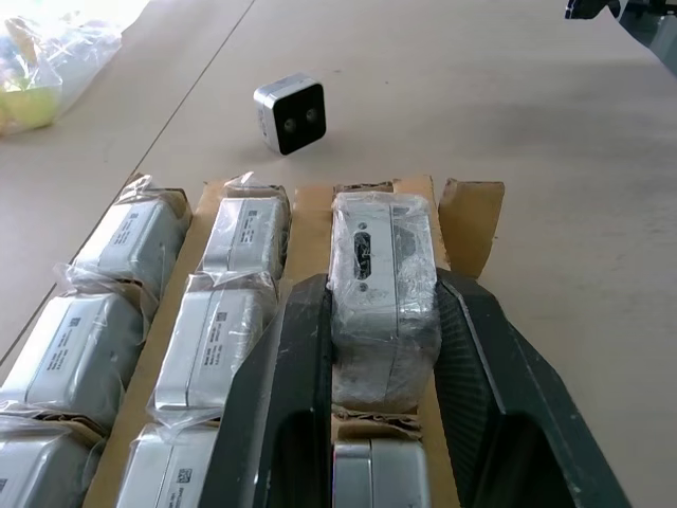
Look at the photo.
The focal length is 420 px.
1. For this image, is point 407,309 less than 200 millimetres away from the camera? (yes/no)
Yes
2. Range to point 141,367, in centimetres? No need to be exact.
13
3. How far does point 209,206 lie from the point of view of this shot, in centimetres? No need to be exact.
17
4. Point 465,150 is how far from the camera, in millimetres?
243
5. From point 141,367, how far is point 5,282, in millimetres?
110
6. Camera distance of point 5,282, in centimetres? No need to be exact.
19
